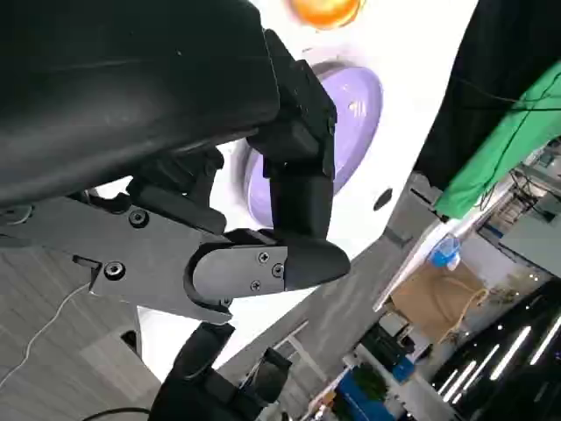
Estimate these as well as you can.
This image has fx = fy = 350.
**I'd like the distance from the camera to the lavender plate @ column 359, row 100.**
38.6 cm

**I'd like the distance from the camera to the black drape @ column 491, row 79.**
67.1 cm

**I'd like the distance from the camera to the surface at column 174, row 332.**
43.2 cm

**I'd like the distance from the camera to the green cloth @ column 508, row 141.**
72.5 cm

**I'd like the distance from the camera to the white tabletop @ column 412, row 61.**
43.1 cm

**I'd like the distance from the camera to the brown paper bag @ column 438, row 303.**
121.9 cm

